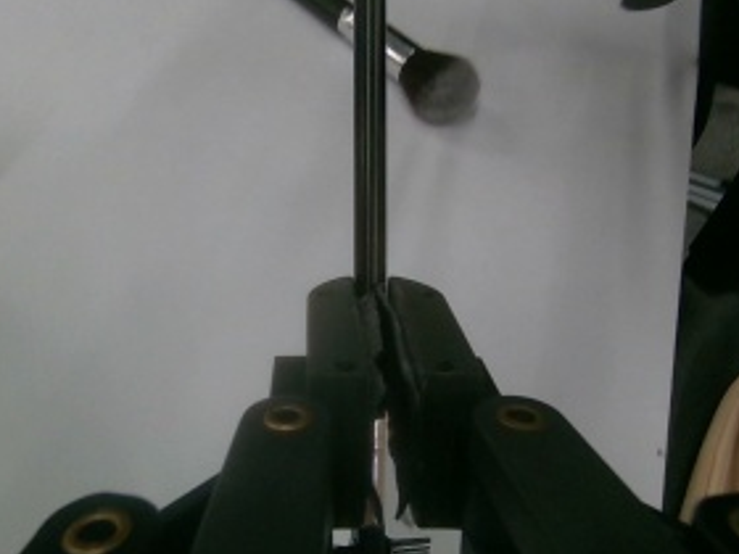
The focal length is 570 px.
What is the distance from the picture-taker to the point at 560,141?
1.018ft

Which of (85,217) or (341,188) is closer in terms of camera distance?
(85,217)

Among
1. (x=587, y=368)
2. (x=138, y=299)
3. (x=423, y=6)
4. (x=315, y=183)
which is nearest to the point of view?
(x=138, y=299)

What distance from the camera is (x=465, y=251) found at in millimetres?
259

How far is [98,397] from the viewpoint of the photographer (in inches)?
7.59

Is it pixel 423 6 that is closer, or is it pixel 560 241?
pixel 560 241

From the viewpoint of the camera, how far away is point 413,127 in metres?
0.30

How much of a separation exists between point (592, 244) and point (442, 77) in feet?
0.35

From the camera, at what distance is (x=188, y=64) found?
291 mm

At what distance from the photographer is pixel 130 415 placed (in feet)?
0.63

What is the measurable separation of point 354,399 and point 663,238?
258 mm

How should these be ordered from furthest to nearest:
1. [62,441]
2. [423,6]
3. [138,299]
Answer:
[423,6], [138,299], [62,441]

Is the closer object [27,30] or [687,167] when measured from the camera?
[27,30]

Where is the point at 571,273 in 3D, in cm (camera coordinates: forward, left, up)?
(26.4, -8.9, 0.2)

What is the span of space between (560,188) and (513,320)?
0.09 metres

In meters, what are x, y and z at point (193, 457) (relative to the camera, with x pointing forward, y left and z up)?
(0.189, 0.060, -0.062)

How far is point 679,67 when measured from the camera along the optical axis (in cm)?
36.7

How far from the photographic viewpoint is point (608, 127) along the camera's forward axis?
323mm

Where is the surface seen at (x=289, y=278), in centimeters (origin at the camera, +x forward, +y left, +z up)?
(23.4, 3.4, -0.1)

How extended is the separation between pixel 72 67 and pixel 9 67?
30 mm

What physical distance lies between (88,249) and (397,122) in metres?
0.16

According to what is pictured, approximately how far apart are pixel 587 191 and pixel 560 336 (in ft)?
0.29

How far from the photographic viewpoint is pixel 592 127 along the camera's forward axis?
0.32 metres
